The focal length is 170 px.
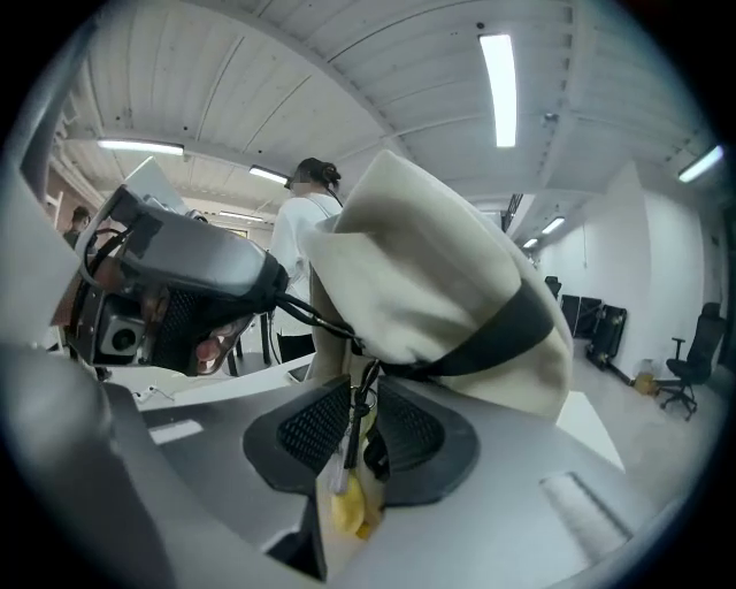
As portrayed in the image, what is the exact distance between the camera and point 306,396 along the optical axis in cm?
7.7

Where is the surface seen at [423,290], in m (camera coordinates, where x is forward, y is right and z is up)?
(0.100, 0.035, 0.001)

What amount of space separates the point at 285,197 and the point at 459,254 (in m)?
4.541

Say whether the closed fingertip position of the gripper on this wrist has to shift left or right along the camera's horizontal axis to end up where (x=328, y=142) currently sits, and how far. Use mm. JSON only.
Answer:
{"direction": "left", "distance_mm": 500}

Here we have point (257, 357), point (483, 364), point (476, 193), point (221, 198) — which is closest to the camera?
point (483, 364)

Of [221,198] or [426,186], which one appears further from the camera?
[221,198]

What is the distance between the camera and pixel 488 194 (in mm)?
2354

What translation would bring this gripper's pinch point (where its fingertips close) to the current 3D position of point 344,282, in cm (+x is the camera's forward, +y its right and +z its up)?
(2.5, -0.9, 6.1)

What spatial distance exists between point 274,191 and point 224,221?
1.917 meters

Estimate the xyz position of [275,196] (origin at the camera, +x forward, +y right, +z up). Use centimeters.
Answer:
(347.3, -209.2, 225.8)

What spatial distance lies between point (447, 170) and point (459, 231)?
10.884ft

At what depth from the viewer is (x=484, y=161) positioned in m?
1.923

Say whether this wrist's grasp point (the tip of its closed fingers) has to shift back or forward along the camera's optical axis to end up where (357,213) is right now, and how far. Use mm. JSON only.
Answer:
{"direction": "forward", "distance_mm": 25}

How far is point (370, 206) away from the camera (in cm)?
12.2

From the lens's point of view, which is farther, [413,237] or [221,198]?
[221,198]

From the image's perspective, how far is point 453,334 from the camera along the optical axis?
0.088 metres

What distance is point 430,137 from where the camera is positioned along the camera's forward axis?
1712 millimetres

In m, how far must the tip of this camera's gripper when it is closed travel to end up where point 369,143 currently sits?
2.782

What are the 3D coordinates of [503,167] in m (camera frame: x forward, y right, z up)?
(1.910, 2.143, 1.953)

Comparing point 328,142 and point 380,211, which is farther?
point 328,142

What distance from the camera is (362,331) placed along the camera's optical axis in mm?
121

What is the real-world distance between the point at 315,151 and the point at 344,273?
2.941 meters

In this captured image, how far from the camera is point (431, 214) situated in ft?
0.304

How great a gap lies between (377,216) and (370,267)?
0.125ft

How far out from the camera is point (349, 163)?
95.13 inches

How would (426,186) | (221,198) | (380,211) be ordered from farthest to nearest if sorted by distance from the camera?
(221,198)
(380,211)
(426,186)

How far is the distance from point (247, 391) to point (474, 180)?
3723 mm
